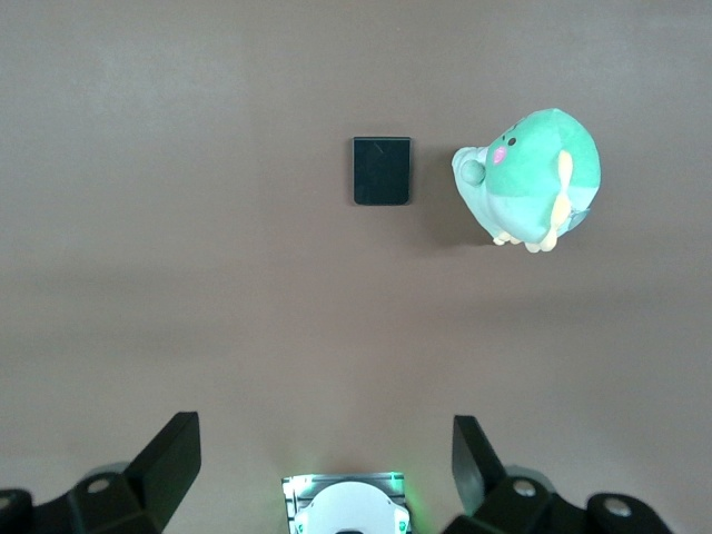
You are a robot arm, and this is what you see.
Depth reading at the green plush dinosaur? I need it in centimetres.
38.9
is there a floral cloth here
No.
